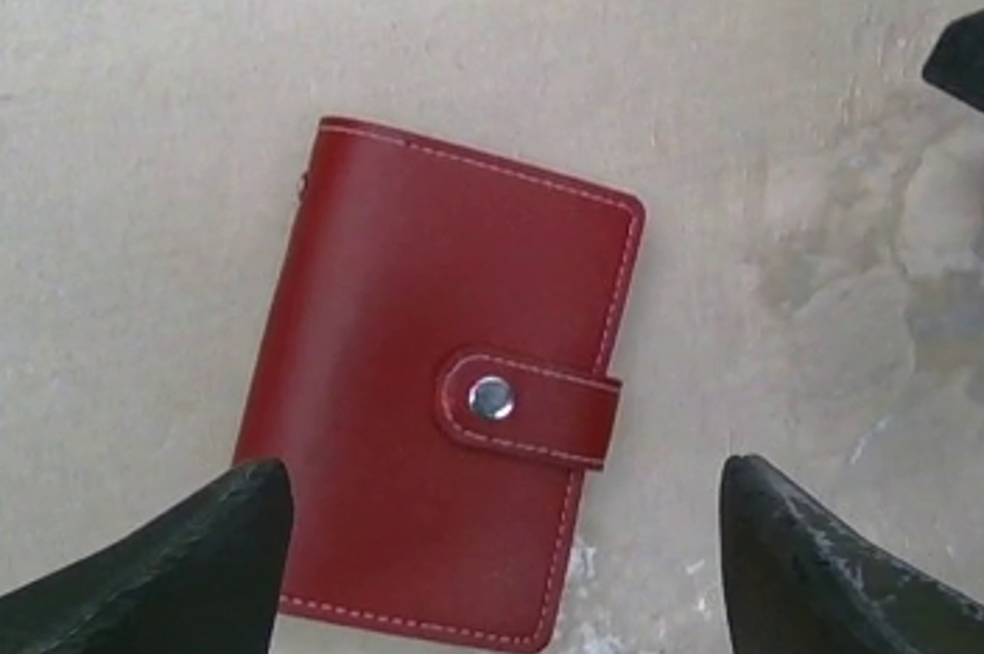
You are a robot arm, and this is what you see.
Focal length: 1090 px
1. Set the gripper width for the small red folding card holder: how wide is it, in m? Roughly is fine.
0.08
